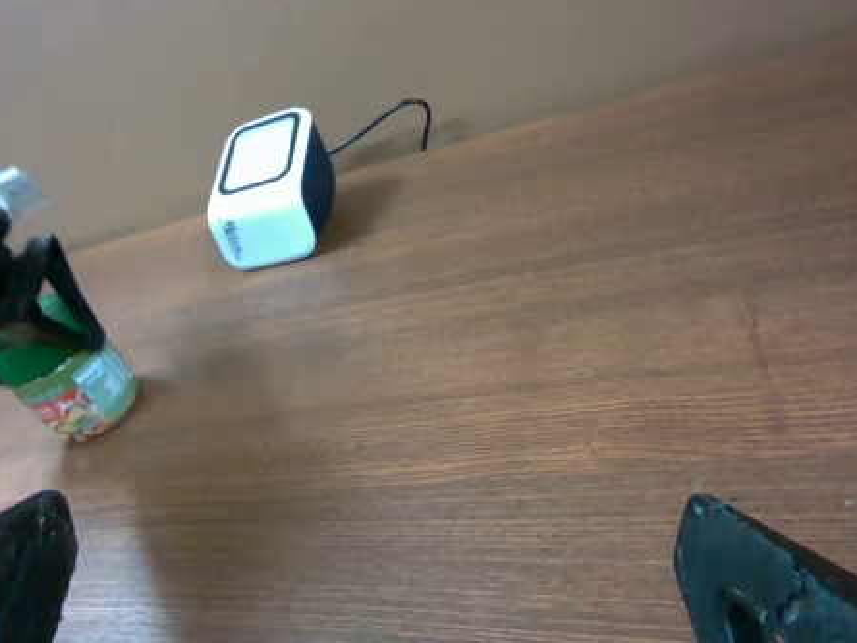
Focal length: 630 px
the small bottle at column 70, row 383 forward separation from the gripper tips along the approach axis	26.3 centimeters
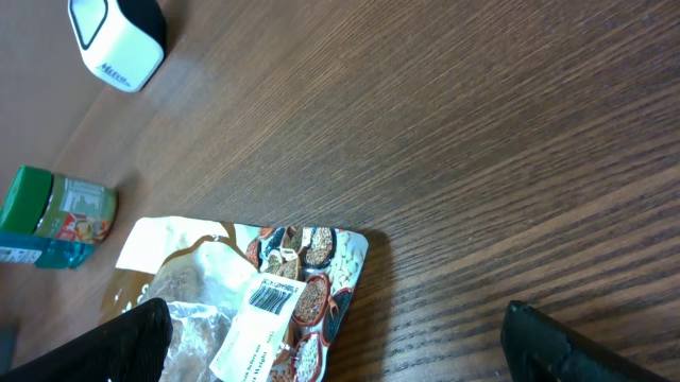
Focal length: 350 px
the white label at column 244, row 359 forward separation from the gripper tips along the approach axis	2.9 centimeters
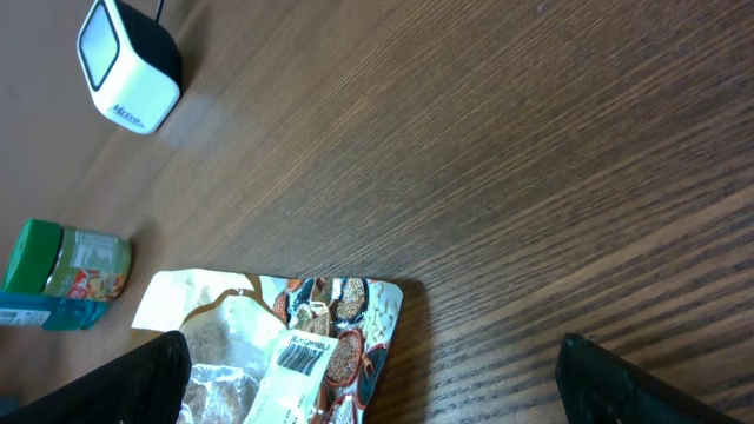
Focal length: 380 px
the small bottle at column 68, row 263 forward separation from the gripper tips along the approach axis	20.9 centimeters
